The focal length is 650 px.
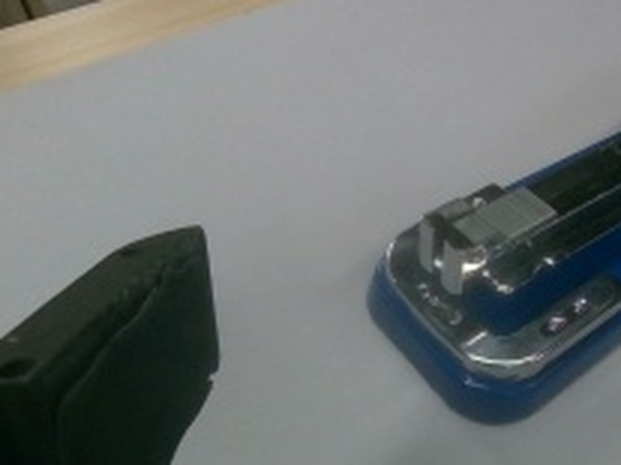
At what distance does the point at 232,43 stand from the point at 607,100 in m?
0.16

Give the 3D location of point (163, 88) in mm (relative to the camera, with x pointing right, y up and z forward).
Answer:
(-56, 56, 267)

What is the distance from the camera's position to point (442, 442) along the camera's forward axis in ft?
0.49

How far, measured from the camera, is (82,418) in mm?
70

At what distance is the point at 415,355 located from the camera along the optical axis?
16.2 centimetres

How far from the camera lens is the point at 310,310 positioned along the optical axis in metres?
0.18

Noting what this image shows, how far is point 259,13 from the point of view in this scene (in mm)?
303

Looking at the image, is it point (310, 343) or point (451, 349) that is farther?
point (310, 343)

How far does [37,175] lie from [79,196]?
2.0 cm

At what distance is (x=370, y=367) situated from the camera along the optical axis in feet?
0.55

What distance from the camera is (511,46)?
10.55 inches

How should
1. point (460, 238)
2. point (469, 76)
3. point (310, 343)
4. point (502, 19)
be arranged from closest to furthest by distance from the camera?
point (460, 238) < point (310, 343) < point (469, 76) < point (502, 19)

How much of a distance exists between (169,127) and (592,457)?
180 mm

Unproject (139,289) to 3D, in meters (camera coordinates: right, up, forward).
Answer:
(-0.019, -0.007, 0.082)

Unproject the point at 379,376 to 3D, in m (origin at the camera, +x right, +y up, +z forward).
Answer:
(0.018, -0.036, 0.164)

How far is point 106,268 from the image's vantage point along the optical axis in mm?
87

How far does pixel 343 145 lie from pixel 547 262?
9.9cm

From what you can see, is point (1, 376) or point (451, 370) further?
point (451, 370)

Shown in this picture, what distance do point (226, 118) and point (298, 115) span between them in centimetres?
2.6

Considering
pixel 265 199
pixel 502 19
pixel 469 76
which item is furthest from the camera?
pixel 502 19

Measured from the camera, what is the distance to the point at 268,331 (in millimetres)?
179

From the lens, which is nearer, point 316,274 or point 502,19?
point 316,274
